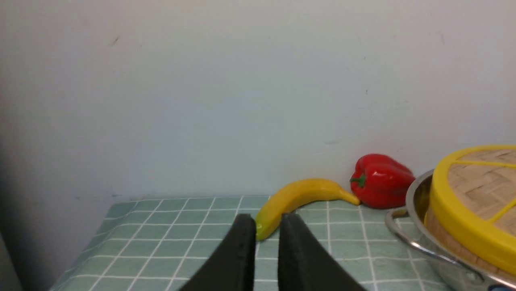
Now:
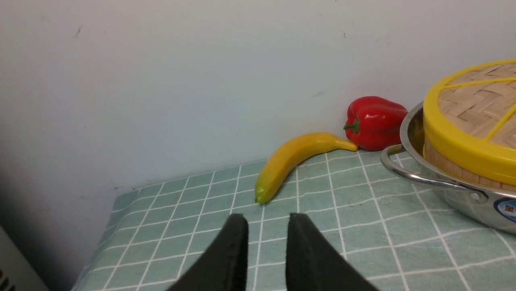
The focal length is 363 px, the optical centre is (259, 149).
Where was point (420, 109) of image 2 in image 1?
[428, 177]
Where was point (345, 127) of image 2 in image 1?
[351, 180]
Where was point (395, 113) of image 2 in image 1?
[403, 176]
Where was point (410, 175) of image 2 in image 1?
[412, 243]
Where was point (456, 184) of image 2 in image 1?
[455, 261]
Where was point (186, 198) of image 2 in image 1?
[182, 219]
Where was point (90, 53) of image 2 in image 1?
[120, 63]
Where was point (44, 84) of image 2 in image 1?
[70, 83]
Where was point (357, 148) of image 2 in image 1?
[359, 203]
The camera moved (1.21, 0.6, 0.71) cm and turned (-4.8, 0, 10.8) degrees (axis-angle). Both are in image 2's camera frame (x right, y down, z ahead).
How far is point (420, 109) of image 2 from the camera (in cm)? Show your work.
In image 1: (428, 177)
Lens distortion: small
Without the rotation = (428, 177) rotated by (4.8, 0, -10.8) degrees = (428, 115)
Disparity in x = 428 - 420 = 8 px, too small to triangulate
Estimated depth ~ 43.1 cm
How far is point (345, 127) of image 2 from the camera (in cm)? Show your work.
In image 1: (351, 180)
Lens distortion: small
Without the rotation = (351, 180) rotated by (4.8, 0, -10.8) degrees = (352, 132)
Disparity in x = 352 - 345 = 7 px, too small to triangulate
Estimated depth ~ 52.8 cm
